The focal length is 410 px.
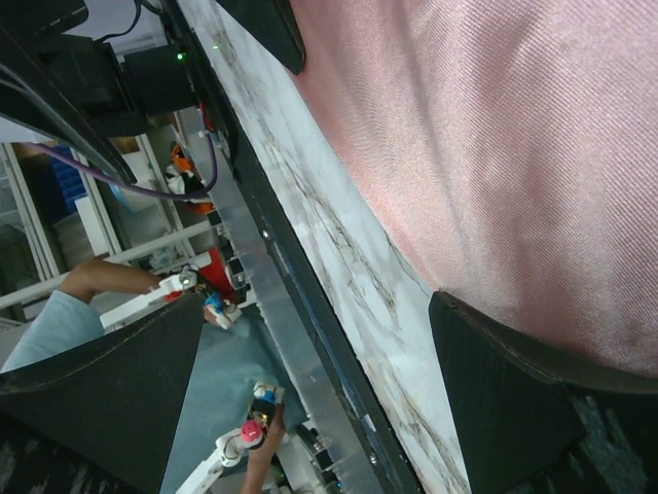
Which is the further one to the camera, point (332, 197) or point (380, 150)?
point (332, 197)

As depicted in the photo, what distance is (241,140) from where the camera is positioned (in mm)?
381

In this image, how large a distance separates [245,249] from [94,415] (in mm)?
625

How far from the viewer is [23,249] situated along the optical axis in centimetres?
214.1

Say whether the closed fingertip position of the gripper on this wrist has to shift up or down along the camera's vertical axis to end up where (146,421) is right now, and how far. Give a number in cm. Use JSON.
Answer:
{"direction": "down", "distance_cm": 2.5}

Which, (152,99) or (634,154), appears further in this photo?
(152,99)

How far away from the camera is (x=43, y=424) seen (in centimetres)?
6.8

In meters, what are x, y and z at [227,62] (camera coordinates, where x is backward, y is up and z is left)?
(-0.305, 0.142, 0.079)

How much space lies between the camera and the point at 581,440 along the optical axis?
0.061 metres

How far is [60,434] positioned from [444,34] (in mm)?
118

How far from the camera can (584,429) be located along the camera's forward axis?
60 millimetres

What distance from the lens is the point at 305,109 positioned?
0.199 meters

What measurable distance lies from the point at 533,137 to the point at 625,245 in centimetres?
2.9

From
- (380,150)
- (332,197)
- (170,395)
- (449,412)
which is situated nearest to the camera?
(170,395)

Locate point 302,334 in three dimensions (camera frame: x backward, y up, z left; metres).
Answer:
(-0.490, -0.104, 0.035)

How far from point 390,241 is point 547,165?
90mm

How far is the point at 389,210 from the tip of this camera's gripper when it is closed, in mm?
47

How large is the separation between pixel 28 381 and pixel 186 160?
2.240 m

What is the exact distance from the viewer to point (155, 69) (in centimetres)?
38.4

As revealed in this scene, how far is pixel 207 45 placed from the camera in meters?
0.345

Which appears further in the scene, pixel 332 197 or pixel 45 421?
pixel 332 197

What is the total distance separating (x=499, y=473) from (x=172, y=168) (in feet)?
7.646

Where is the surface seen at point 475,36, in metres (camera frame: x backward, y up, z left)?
(-0.090, 0.048, -0.032)

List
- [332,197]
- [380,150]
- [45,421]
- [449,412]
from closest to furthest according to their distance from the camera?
1. [45,421]
2. [380,150]
3. [449,412]
4. [332,197]

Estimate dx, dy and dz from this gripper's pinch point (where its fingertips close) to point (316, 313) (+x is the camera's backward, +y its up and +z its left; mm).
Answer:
(-234, -41, 9)

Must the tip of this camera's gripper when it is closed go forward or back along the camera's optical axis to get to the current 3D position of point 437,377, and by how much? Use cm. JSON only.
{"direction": "forward", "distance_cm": 3.5}

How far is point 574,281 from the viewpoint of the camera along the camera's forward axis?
0.093 m
